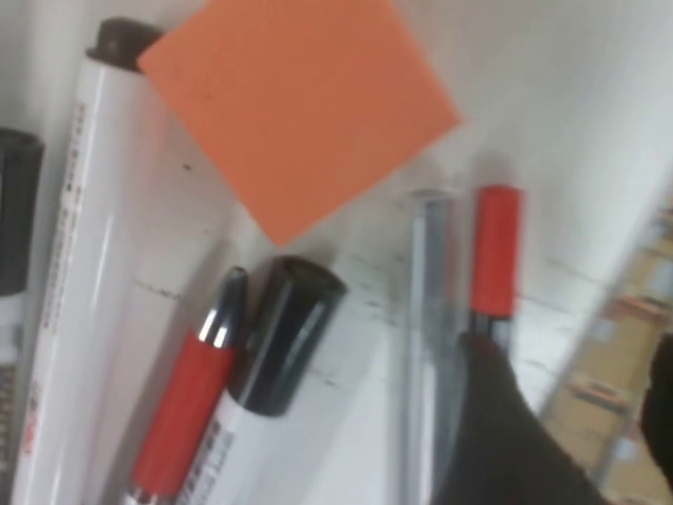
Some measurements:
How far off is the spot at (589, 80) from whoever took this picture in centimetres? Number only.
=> 13.0
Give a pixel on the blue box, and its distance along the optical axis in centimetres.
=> No blue box in this image
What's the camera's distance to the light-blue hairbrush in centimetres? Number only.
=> Light-blue hairbrush not visible
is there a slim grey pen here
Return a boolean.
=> True
